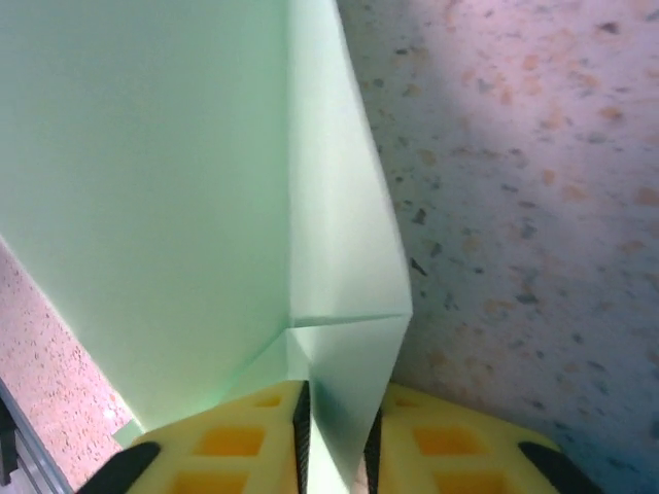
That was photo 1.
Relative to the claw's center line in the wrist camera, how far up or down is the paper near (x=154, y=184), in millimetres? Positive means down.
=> -46
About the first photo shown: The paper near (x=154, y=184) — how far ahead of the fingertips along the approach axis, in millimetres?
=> 19
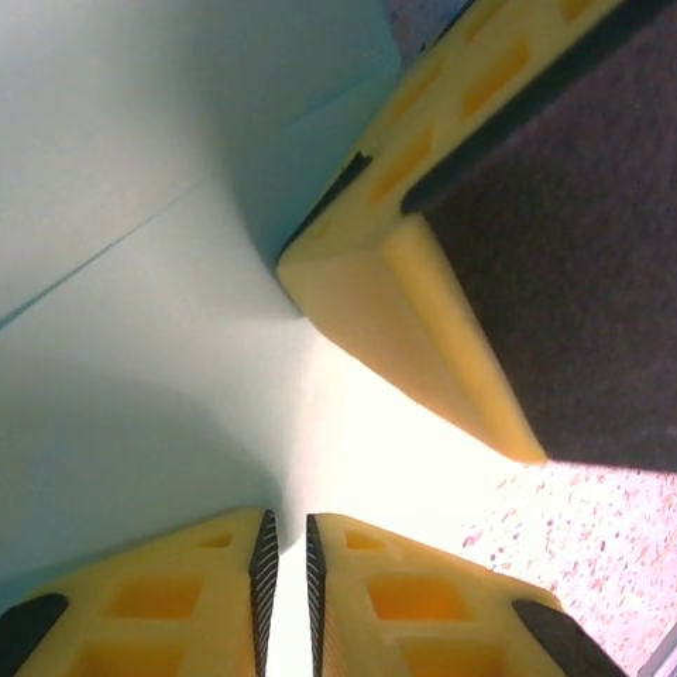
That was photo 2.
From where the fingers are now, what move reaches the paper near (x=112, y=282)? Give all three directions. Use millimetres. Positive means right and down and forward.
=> [-23, -47, -1]
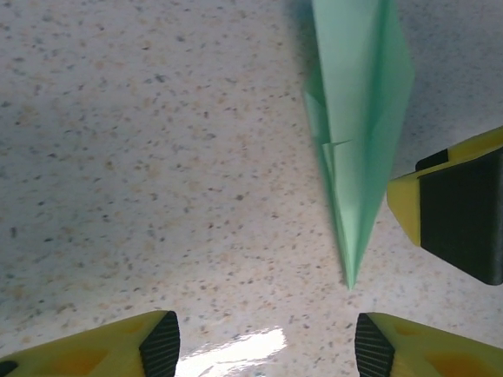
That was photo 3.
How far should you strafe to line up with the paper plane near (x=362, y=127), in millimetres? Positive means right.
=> +61
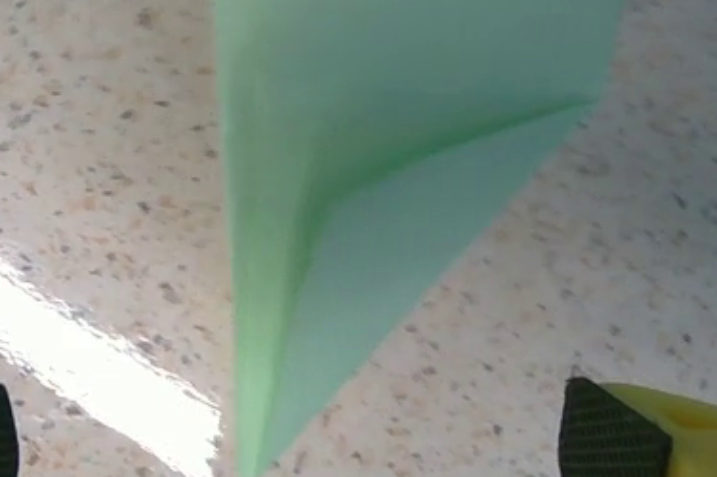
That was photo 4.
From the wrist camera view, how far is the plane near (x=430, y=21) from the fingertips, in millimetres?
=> 110
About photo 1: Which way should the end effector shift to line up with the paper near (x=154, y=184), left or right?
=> left
